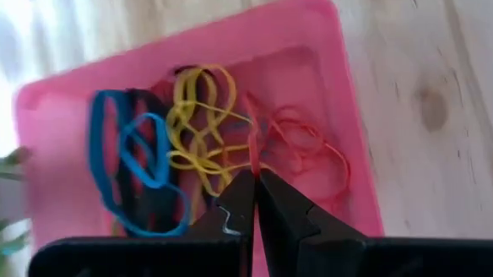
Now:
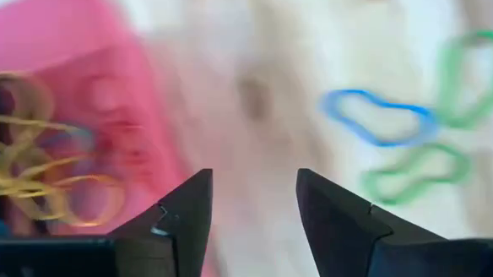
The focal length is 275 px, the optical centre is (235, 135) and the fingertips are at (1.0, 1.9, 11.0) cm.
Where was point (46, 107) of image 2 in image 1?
[231, 96]
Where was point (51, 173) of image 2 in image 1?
[225, 157]
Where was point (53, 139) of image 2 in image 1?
[231, 128]
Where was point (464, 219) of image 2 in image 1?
out of view
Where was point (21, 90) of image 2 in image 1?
[216, 81]
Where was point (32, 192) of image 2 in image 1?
[211, 170]
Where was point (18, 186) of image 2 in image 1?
[202, 163]
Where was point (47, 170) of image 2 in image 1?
[222, 153]
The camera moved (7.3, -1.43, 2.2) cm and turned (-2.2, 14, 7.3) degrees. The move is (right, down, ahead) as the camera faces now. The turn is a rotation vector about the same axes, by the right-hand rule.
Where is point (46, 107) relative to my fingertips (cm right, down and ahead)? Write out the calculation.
Match in image 1: (231, 96)
Lens distortion: small
Corrected for the turn = (231, 96) rotated by (2.2, -14, -7.3) degrees = (156, 89)
Shift in x = 156 - 46 = 110 px
Pixels from centre = 156 - 235 = -79 px
Depth = (focal length * move right - pixels from centre * move ahead) / shift = (275 * 7.3 - (-79) * 2.2) / 110 = (2007.5 - (-173.8)) / 110 = 2181.3 / 110 = 19.8 cm
Right of the camera ~ -13.9 cm
Down from the camera ~ -2.1 cm
Offset = (right, down, depth) - fingertips = (-13.9, -2.1, 19.8) - (1.0, 1.9, 11.0) = (-14.9, -4.0, 8.8) cm
Is that point where the fingertips would close? no
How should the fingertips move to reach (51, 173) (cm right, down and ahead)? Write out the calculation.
Match in image 1: (225, 157)
Lens distortion: small
Corrected for the turn = (225, 157) rotated by (2.2, -14, -7.3) degrees = (158, 153)
Shift in x = 158 - 51 = 107 px
Pixels from centre = 158 - 235 = -77 px
Depth = (focal length * move right - pixels from centre * move ahead) / shift = (275 * 7.3 - (-77) * 2.2) / 107 = (2007.5 - (-169.4)) / 107 = 2176.9 / 107 = 20.3 cm
Right of the camera ~ -13.7 cm
Down from the camera ~ 2.8 cm
Offset = (right, down, depth) - fingertips = (-13.7, 2.8, 20.3) - (1.0, 1.9, 11.0) = (-14.7, 0.9, 9.3) cm
Is that point where the fingertips would close? no
